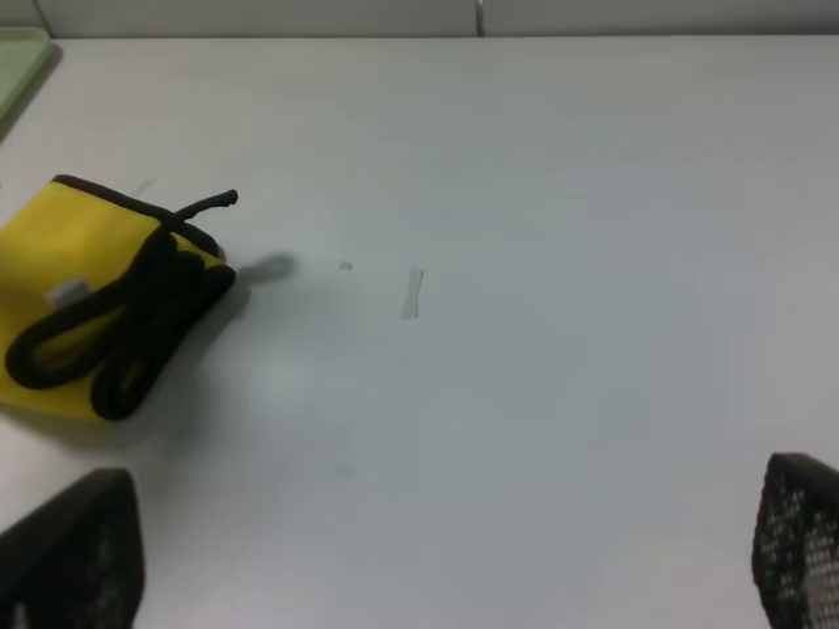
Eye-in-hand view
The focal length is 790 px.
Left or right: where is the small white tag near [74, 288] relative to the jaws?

Left

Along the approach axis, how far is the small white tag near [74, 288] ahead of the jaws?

~234 mm

